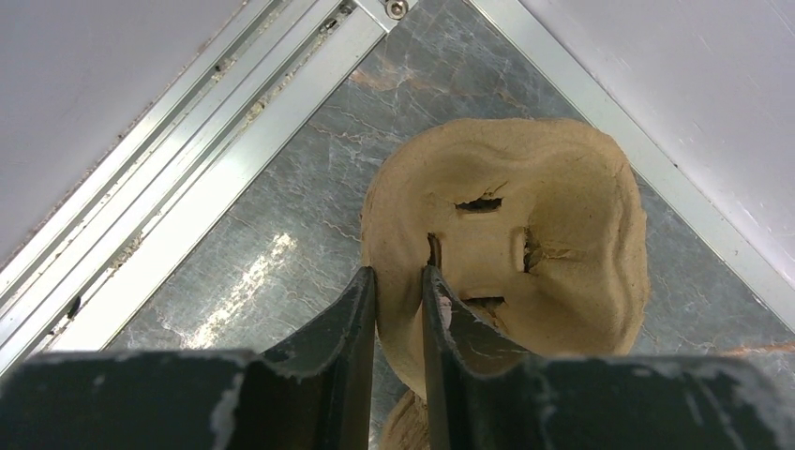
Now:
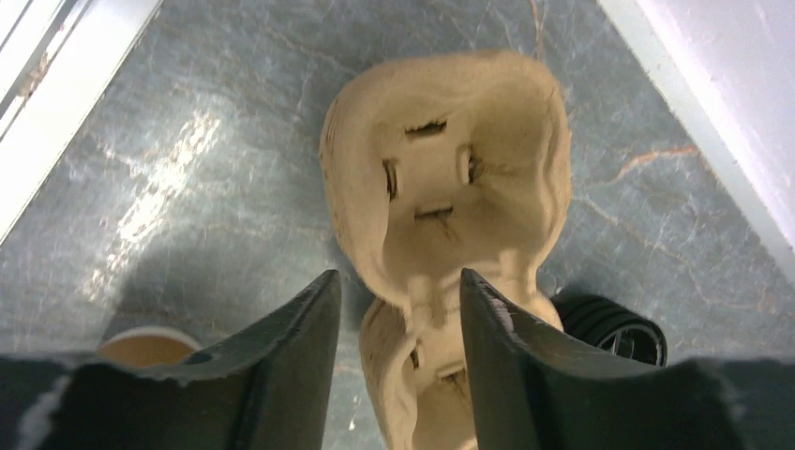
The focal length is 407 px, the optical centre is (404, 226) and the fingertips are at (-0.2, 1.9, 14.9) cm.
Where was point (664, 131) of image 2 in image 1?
[754, 325]
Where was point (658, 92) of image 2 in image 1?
[740, 281]
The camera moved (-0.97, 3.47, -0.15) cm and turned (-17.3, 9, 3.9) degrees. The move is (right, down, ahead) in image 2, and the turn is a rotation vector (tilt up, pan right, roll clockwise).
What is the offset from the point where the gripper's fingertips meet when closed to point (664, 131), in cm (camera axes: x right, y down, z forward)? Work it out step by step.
In image 1: (754, 325)
Lens distortion: small
Without the rotation = (754, 325) rotated by (17.3, -9, -3.9) degrees = (652, 177)
Shift in y = 177 - 131 = 46 px
Pixels from centre = 177 - 226 = -49 px
Depth = (focal length * move down - pixels from centre * move ahead) / shift = (407 * 3.47 - (-49) * (-0.15)) / 46 = (1412.29 - 7.35) / 46 = 1404.94 / 46 = 30.5 cm
Right of the camera ~ 19.8 cm
Down from the camera ~ -7.2 cm
From the fingertips = (right, down, depth) - fingertips = (19.8, -7.2, 30.5) - (-0.2, 1.9, 14.9) = (20.0, -9.1, 15.6) cm
Is that point where the fingertips would close? no
